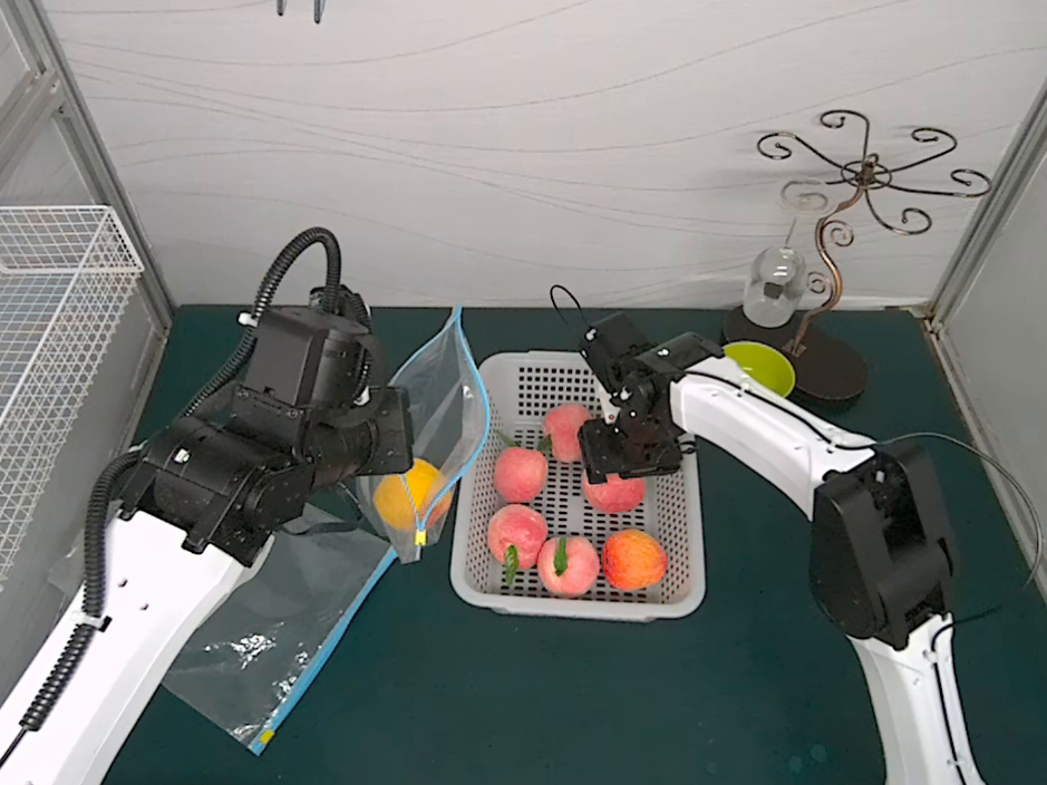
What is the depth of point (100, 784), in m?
0.43
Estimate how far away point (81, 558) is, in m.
0.43
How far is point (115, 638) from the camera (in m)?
0.42
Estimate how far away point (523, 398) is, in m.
1.08
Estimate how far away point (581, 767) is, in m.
0.82
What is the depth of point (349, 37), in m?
0.93
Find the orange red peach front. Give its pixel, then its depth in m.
(633, 560), 0.903 m
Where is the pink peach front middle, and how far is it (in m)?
(570, 565), 0.891 m
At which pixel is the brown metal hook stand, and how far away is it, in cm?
(823, 360), 114.9 cm
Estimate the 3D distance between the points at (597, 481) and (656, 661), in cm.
21.2
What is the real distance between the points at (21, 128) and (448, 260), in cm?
52.6
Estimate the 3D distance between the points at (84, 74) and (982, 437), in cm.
126.2
